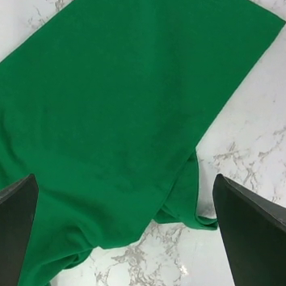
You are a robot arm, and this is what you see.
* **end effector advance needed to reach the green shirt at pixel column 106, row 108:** 13.9 cm
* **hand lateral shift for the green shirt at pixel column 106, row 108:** 1.8 cm left
